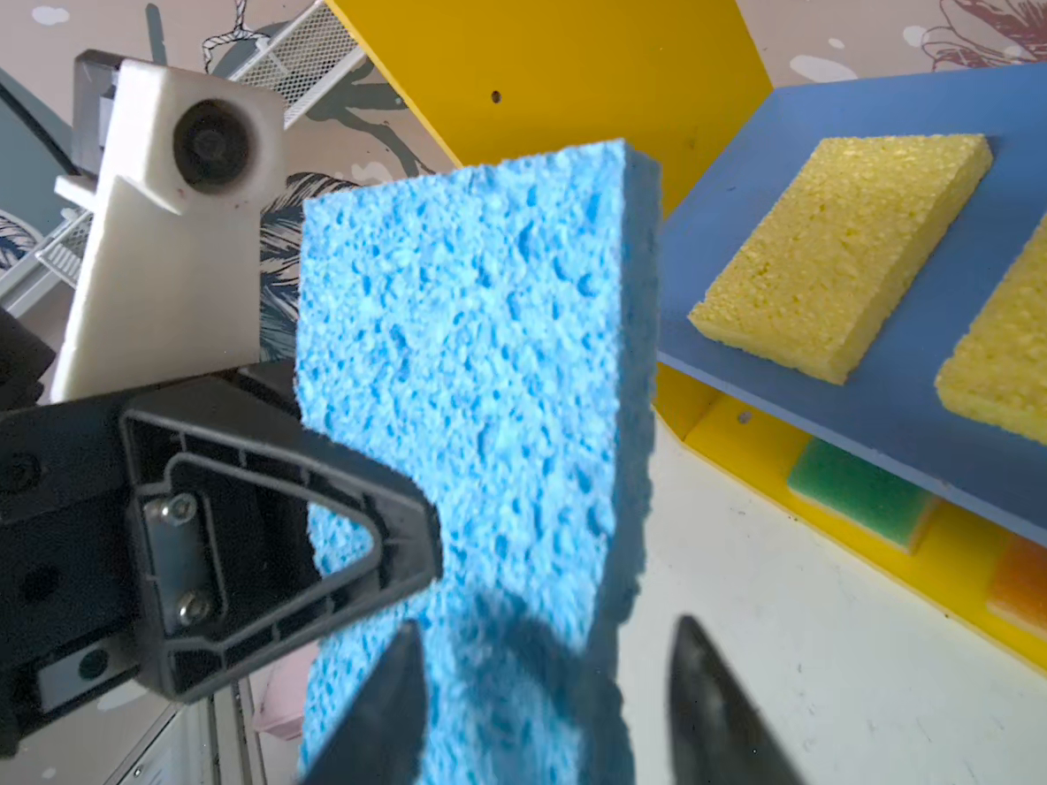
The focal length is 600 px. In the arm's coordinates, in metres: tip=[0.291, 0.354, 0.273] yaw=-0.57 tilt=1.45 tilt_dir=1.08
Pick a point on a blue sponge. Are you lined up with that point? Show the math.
Blue sponge: pixel (476, 332)
Going straight down, the gripper lands at: (541, 644)
Gap right in the picture ≈ 0.006 m (as if seen from straight overhead; perspective puts the point's pixel left of the landing spot)
Gap up in the picture ≈ 0.036 m
Picture right, in the arm's axes = (cos(yaw), sin(yaw)) = (cos(-0.57), sin(-0.57)) = (0.842, -0.540)
Picture up, in the arm's axes = (-sin(yaw), cos(yaw)) = (0.540, 0.842)
Move = gap right × picture right + gap up × picture up = 0.006 × (0.842, -0.540) + 0.036 × (0.540, 0.842) = (0.024, 0.027) m
Goal = tip + move = (0.291, 0.354) + (0.024, 0.027) = (0.315, 0.381) m
Length of the move = √(0.024² + 0.027²) = 0.036 m
Lined up (within 0.02 m)? 0.036 ≥ 0.02, so no
